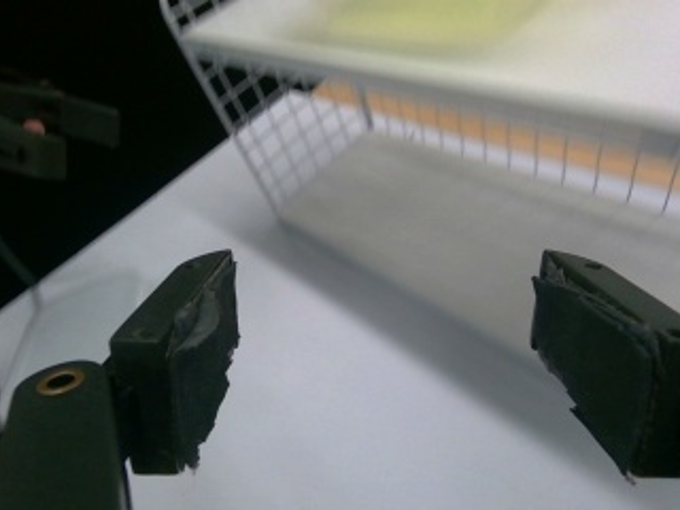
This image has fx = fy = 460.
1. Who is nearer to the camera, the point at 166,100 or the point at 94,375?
point at 94,375
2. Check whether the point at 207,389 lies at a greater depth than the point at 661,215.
No.
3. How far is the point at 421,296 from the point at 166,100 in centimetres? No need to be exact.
96
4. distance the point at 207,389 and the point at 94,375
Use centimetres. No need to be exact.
2
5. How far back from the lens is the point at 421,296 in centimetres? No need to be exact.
36
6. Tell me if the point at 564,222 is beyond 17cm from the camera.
Yes.
